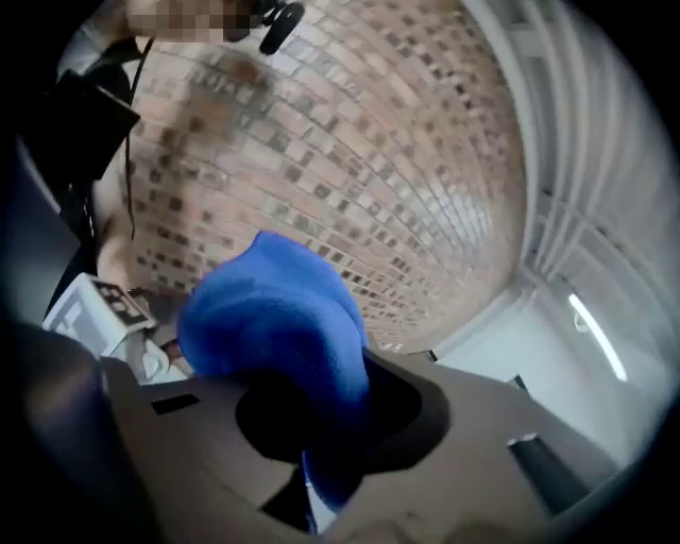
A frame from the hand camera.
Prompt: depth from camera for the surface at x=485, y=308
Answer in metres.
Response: The surface at x=485, y=308 sits about 2.622 metres away.

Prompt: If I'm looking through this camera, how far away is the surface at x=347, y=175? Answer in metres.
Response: I'd estimate 0.464 metres.

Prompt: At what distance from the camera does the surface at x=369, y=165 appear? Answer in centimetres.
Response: Roughly 45.7 centimetres.

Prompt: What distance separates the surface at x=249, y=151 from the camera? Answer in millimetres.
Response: Estimated at 337 millimetres.

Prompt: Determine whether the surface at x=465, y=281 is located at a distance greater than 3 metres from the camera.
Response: No

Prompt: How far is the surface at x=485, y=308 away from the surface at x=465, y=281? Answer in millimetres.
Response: About 2393 millimetres.

